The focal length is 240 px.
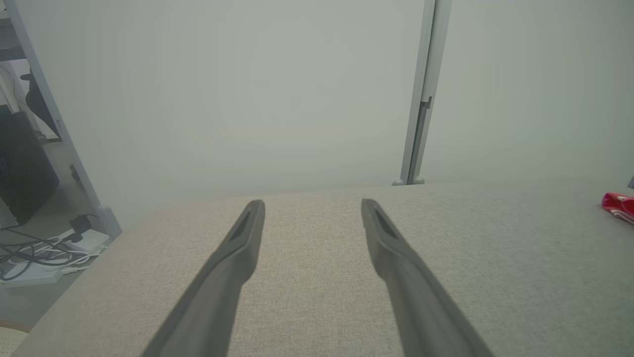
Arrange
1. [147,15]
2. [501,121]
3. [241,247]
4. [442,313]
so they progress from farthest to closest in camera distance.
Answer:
1. [501,121]
2. [147,15]
3. [241,247]
4. [442,313]

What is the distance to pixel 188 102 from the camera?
2.107 feet

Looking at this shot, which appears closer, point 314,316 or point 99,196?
point 314,316

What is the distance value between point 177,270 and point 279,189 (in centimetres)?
48.6

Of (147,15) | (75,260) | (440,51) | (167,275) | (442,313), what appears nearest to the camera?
(442,313)

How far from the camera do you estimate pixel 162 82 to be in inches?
24.07

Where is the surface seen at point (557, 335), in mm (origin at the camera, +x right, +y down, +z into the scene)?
(235, 148, 221)

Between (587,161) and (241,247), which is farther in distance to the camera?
(587,161)

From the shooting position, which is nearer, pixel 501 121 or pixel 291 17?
pixel 291 17

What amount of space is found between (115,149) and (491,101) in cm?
112.5

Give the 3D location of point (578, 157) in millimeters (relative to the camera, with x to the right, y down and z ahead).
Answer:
(948, -100, 838)

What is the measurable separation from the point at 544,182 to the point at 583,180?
137 millimetres

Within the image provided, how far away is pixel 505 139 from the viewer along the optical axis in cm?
79.3

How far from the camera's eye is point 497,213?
1.300 ft

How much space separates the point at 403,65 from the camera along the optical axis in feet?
2.185

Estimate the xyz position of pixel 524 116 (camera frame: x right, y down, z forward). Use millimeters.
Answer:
(665, -223, 758)

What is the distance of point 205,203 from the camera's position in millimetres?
488

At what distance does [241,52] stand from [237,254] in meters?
0.663

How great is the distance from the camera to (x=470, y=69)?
0.689 meters

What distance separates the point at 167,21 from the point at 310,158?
1.621 feet

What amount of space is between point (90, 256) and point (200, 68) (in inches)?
37.29

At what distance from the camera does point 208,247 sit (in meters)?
0.350

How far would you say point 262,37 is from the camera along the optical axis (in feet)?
1.967
